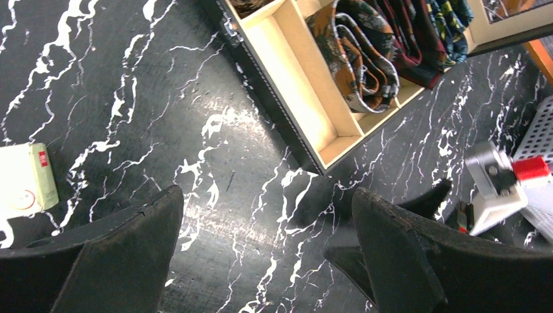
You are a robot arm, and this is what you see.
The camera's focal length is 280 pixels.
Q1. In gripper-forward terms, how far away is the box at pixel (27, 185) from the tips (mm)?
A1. 41 millimetres along the approach axis.

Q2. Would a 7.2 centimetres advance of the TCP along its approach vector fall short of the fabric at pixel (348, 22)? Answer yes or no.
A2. Yes

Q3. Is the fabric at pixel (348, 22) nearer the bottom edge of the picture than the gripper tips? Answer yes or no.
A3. No.

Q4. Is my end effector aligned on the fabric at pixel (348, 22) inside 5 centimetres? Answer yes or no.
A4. No

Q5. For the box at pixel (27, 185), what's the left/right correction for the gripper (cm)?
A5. Around 18.7 centimetres to the left.

